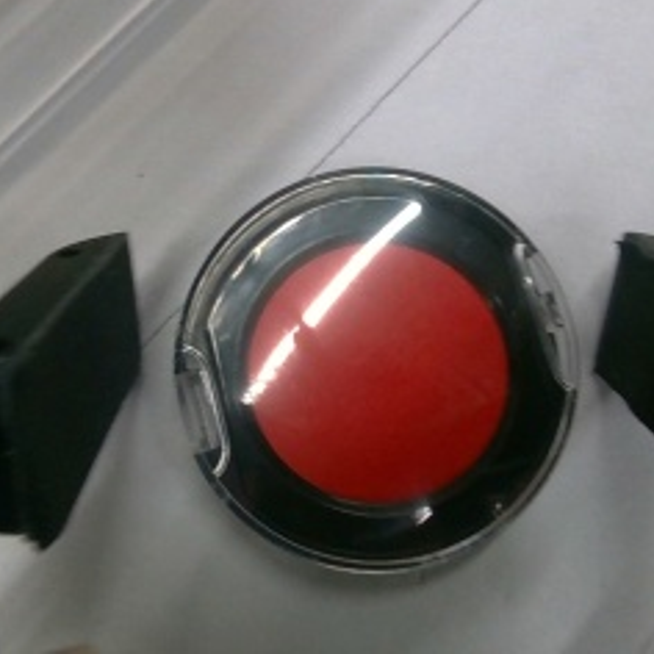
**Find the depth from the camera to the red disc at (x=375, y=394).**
The camera is separated from the red disc at (x=375, y=394) by 0.093 m.

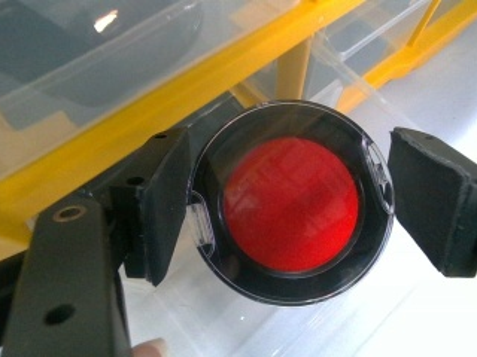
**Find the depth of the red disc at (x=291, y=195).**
The camera is separated from the red disc at (x=291, y=195) by 0.087 m.

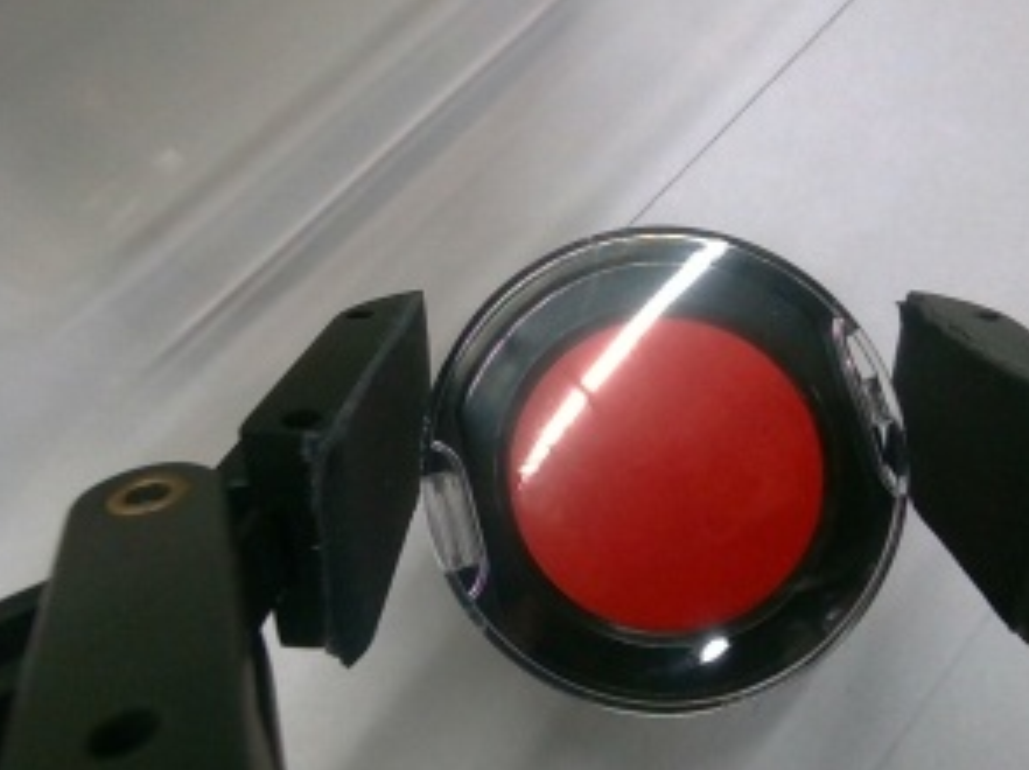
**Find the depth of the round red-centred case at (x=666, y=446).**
The camera is separated from the round red-centred case at (x=666, y=446) by 0.089 m.

